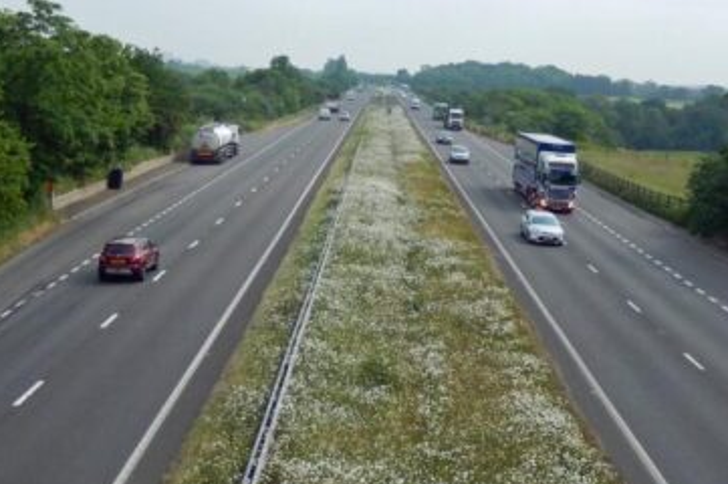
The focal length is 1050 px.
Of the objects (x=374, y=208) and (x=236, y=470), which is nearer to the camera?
(x=236, y=470)

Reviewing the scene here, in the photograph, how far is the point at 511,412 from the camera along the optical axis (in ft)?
86.5

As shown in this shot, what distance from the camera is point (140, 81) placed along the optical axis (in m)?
74.6

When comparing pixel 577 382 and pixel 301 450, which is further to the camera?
pixel 577 382

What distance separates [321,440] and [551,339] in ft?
45.1

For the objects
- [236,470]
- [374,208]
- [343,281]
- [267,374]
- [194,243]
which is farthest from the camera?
[374,208]

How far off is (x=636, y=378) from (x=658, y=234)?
107 feet

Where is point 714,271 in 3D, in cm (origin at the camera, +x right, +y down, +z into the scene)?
(1694, 142, 5142)

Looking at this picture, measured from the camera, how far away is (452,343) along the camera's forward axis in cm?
3282

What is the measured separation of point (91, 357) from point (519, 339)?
13422mm

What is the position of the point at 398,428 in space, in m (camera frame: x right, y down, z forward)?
(0.81, 4.42, 24.81)

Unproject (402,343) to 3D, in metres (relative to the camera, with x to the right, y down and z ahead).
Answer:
(1.18, 3.15, 32.47)

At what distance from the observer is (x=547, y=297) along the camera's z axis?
4194 cm

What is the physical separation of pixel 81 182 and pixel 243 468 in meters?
46.1

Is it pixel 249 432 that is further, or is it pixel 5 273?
pixel 5 273

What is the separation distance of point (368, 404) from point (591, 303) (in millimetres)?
17486

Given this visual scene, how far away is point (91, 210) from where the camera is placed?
199 feet

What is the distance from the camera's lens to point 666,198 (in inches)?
2780

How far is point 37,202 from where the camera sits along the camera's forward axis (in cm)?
5468

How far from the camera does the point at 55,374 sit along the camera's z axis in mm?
29376

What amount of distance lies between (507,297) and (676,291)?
953 cm

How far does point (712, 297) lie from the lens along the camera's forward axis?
44806 mm

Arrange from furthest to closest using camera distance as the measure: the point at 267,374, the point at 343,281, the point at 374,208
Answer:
the point at 374,208, the point at 343,281, the point at 267,374
